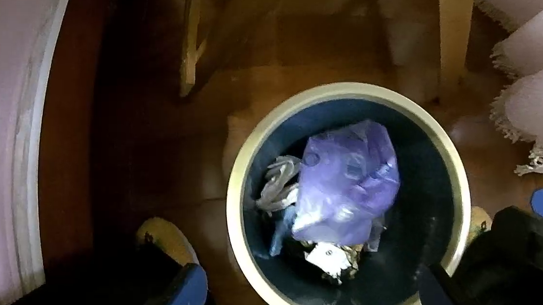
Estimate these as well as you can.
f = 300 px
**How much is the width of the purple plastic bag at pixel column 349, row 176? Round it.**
That'd be about 11 cm.

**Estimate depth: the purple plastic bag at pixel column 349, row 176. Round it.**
31 cm.

